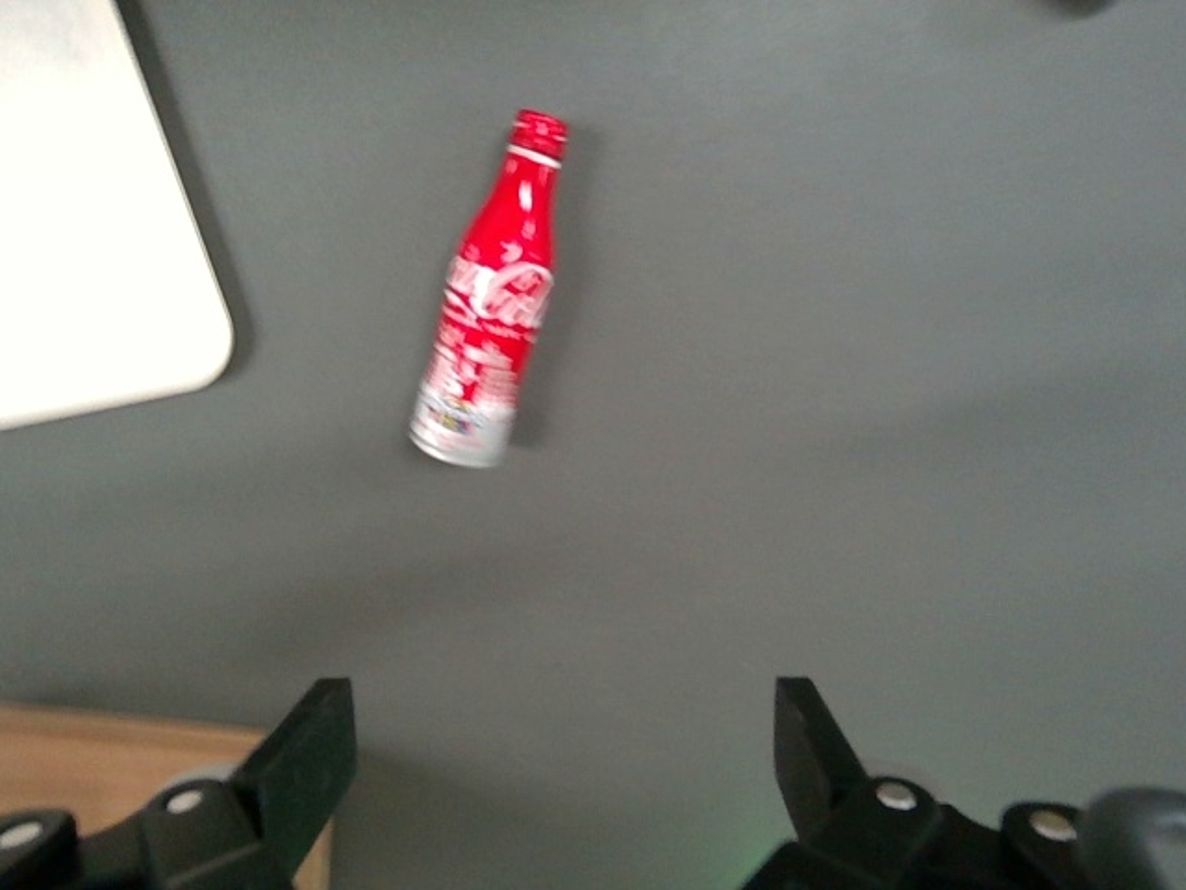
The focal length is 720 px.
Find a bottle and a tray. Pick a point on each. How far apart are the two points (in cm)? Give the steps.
Bottle: pixel (492, 299), depth ≈ 36.6 cm
Tray: pixel (93, 223), depth ≈ 38.1 cm
Offset in the image plane ≈ 22.3 cm
Depth offset = 38.1 − 36.6 = 1.5 cm
Straight-line distance = √(offset in the image plane² + depth offset²) = √(22.3² + 1.5²) = 22.4 cm
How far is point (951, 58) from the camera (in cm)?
38.5
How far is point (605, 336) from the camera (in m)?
0.42
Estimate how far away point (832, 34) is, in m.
0.38
